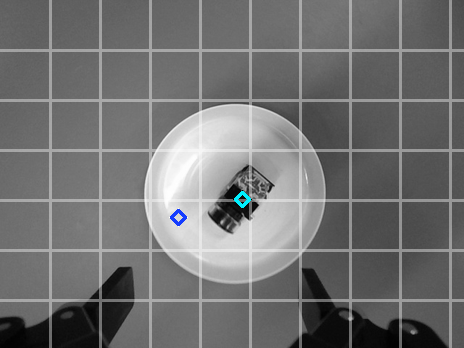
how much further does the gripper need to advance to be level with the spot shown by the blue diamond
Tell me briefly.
Around 137 millimetres to go.

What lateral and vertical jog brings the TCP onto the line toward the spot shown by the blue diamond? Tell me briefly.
49 millimetres left and 7 millimetres up should do it.

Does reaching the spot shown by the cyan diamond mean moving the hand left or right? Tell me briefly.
Hmm, right.

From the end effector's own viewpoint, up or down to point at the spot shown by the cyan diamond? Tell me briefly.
Move the hand up.

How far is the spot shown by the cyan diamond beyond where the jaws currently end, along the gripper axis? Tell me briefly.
I'd say 118 millimetres.

